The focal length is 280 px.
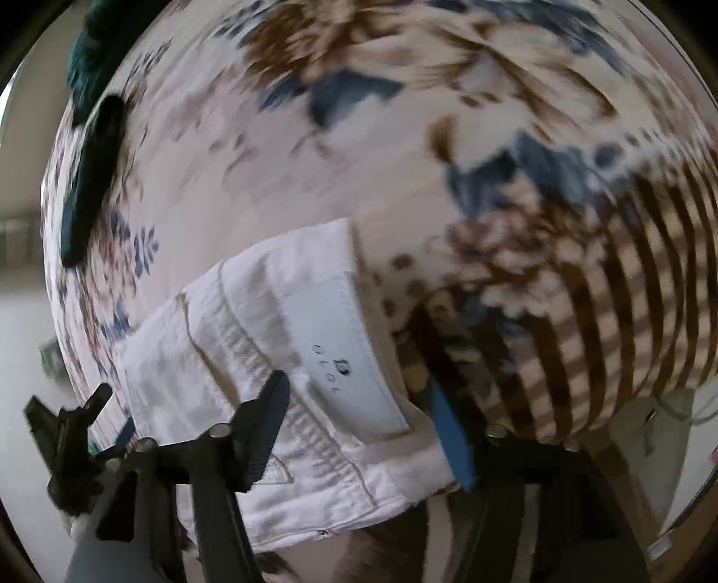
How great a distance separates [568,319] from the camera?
0.118m

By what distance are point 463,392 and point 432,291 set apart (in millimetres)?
62

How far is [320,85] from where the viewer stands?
0.471 feet

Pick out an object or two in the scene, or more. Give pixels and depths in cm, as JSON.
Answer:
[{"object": "flower-patterned bedspread", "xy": [404, 157], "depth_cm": 13.7}]

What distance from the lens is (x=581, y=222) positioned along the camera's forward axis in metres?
0.104

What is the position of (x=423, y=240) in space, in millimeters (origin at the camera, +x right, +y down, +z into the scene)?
(36, -35, 142)

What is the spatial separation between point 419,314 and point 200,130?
243 mm

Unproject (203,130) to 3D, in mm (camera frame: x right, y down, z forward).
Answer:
(-137, -156, 182)

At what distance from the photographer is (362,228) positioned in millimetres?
154

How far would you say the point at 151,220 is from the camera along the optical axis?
8.65 inches

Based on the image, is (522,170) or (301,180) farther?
(301,180)

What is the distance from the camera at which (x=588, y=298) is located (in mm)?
111

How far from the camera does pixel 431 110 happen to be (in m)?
0.124

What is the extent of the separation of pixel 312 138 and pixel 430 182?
0.271 ft

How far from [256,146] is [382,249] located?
0.124 m

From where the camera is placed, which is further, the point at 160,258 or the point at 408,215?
the point at 160,258

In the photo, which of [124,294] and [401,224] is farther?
[124,294]

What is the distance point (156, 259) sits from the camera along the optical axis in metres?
0.225
